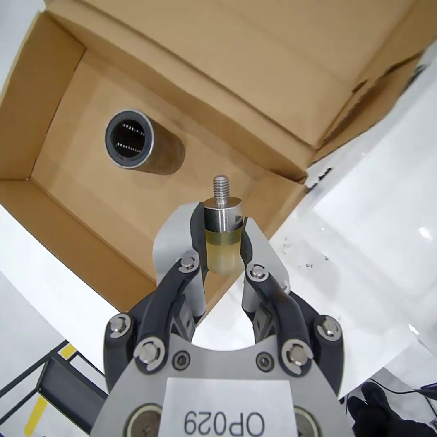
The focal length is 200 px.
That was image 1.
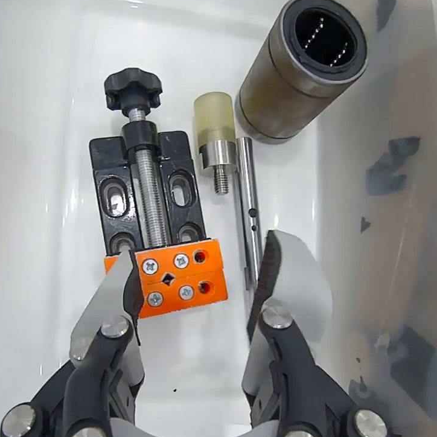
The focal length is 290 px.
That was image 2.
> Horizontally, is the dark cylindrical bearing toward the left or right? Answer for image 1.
left
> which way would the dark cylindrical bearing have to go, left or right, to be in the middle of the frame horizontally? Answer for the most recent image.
left
